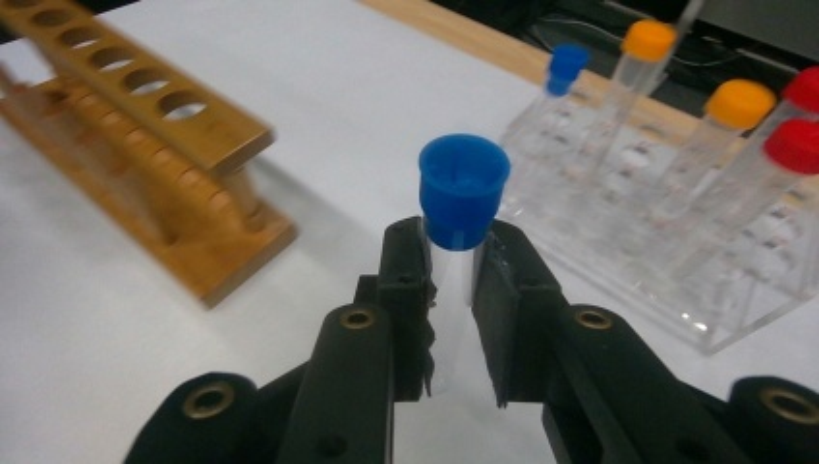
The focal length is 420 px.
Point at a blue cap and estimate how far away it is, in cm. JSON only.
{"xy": [462, 182], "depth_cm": 6.9}
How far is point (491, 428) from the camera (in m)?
0.203
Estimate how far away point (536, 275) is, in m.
0.078
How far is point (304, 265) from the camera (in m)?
0.252
